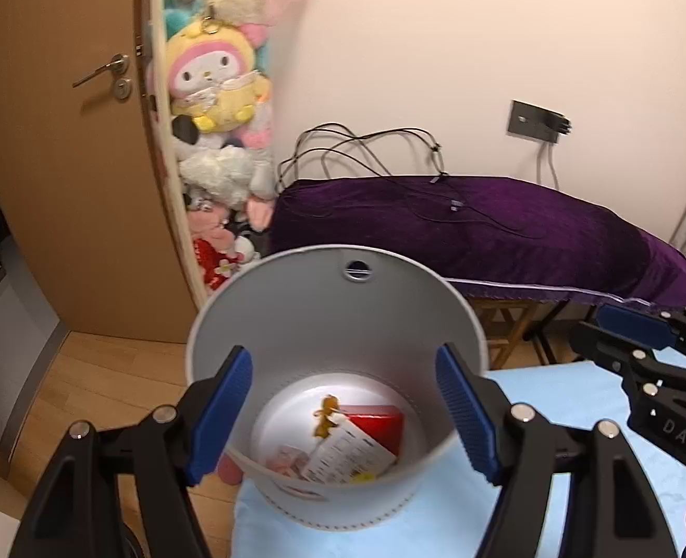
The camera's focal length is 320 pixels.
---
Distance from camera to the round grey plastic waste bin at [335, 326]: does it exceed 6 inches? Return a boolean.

true

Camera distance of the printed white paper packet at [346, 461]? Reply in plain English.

In camera coordinates, the printed white paper packet at [346, 461] has a depth of 14.7 inches.

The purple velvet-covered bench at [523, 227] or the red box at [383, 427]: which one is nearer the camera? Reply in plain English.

Between the purple velvet-covered bench at [523, 227] and the red box at [383, 427], the one that comes first in depth is the red box.

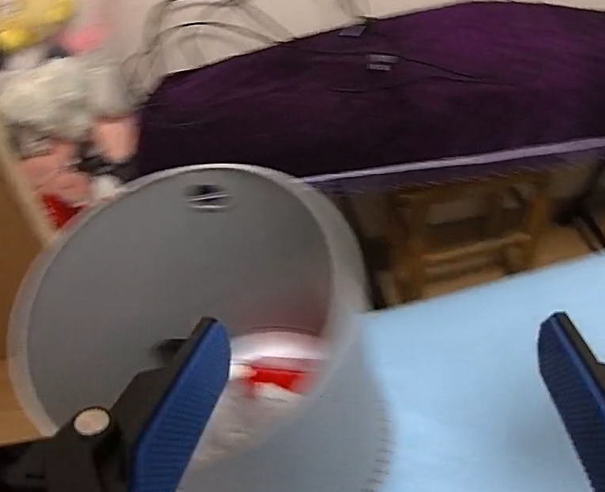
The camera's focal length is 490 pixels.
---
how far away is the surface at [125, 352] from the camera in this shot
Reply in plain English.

Relative to the camera, the surface at [125, 352] sits at a depth of 15.4 inches.

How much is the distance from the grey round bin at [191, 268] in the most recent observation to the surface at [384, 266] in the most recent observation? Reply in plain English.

The Euclidean distance from the grey round bin at [191, 268] in the most recent observation to the surface at [384, 266] in the most recent observation measures 32.3 inches.

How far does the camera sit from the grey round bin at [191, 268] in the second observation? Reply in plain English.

Seen from the camera, the grey round bin at [191, 268] in the second observation lies at a depth of 16.4 inches.

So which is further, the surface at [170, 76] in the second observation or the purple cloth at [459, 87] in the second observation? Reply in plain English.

Comparing how far the surface at [170, 76] in the second observation and the purple cloth at [459, 87] in the second observation are from the camera, the farther is the surface at [170, 76] in the second observation.

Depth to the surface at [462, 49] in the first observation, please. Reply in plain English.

The surface at [462, 49] in the first observation lies at roughly 22.0 inches from the camera.

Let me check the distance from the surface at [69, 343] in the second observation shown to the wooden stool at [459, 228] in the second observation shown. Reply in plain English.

The actual distance between the surface at [69, 343] in the second observation shown and the wooden stool at [459, 228] in the second observation shown is close to 40.6 inches.

